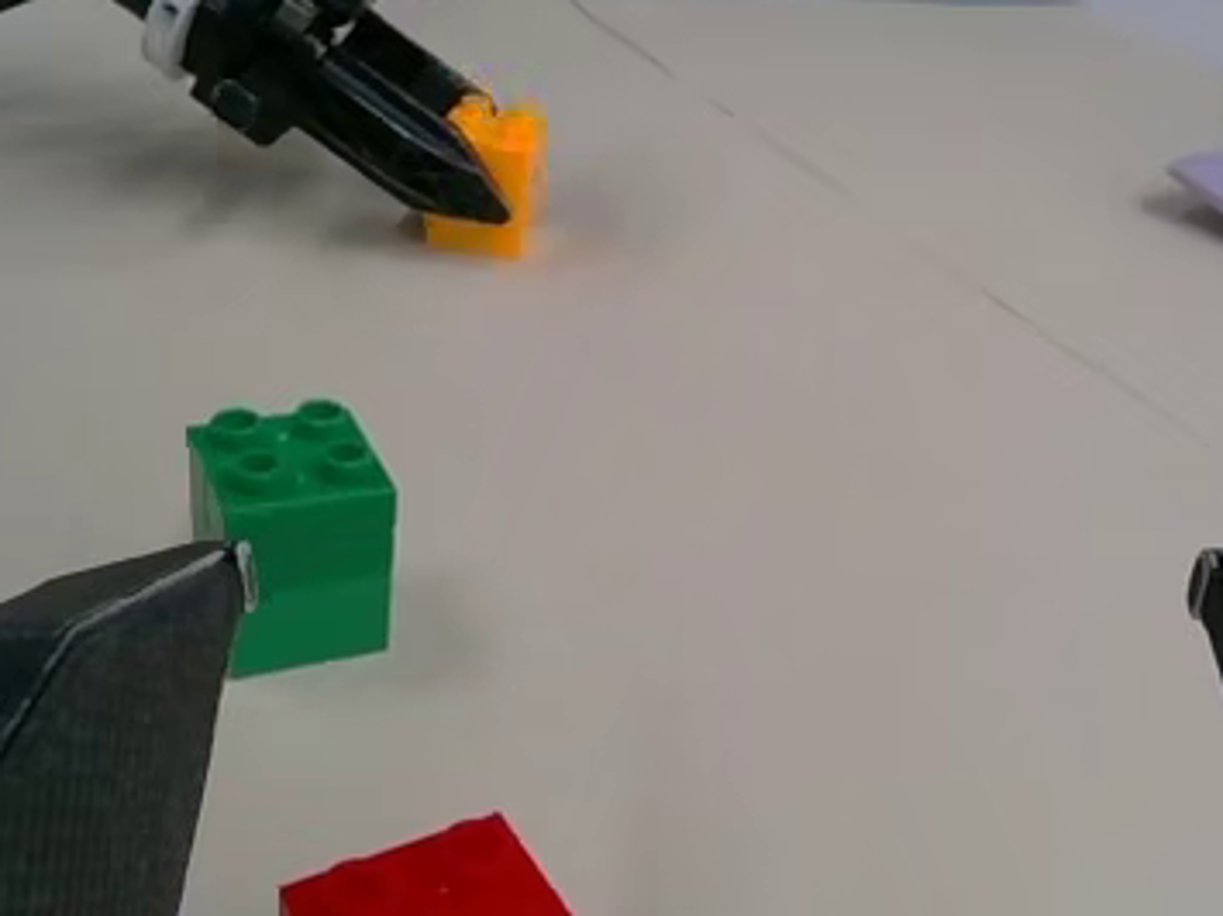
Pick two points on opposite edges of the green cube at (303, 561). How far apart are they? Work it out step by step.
True span ≈ 4.4 cm
Edges: (278, 418), (320, 658)
Span in the image = √((320 − 278)² + (658 − 418)²) = 244 px
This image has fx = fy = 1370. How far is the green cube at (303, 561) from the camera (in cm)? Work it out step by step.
Depth = focal length × true span ÷ span in the image = 1370 × 4.4 ÷ 244 = 24.7 cm
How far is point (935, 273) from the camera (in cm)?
45.5
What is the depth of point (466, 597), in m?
0.27
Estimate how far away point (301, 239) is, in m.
0.40
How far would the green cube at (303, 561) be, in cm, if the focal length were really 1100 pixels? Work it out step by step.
Depth = focal length × true span ÷ span in the image = 1100 × 4.4 ÷ 244 = 19.8 cm
